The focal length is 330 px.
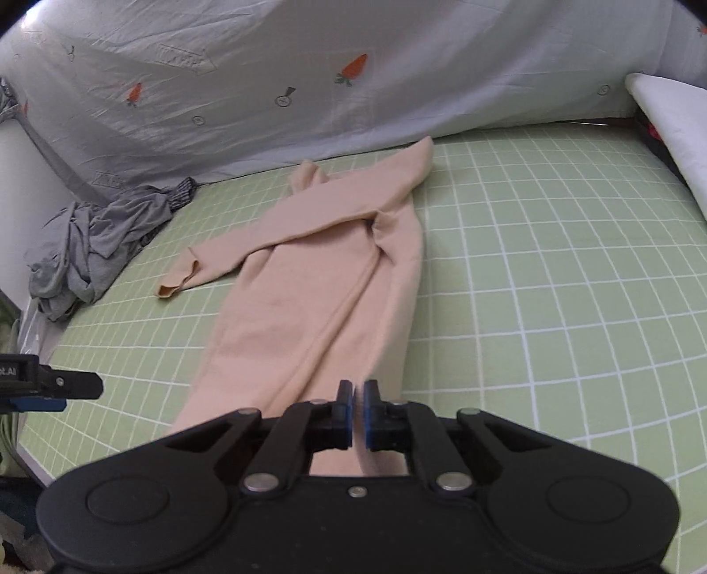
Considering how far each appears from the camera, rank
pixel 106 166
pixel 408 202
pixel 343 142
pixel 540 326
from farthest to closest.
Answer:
pixel 106 166 → pixel 343 142 → pixel 408 202 → pixel 540 326

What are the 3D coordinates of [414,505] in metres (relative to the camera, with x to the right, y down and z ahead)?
(0.010, 0.035, 0.050)

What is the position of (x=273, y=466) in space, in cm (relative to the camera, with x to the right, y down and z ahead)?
(-1.8, 3.3, 6.1)

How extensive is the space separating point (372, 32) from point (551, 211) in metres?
0.37

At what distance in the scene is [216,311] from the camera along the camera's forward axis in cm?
36.1

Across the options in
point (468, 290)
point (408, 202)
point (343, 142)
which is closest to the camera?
point (468, 290)

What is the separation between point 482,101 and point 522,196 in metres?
0.19

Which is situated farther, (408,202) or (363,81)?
(363,81)

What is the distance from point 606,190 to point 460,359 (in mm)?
318

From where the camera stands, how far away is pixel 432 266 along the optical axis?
1.026 ft

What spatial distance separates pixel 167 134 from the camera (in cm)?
56.1

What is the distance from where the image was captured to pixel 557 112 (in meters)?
0.41

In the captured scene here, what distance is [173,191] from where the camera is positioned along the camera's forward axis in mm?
662

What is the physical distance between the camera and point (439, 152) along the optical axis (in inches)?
18.38

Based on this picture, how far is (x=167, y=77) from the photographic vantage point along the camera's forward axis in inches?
17.08

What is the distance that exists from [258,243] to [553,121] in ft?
1.74

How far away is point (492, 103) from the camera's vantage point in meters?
0.41

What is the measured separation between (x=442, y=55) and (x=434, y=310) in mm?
395

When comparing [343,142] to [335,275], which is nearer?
[335,275]

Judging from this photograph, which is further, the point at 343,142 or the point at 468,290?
the point at 343,142

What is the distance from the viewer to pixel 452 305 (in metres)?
0.28

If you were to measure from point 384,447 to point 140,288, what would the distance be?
20.80 inches

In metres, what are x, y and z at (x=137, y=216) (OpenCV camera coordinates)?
(-0.459, -0.187, 0.549)
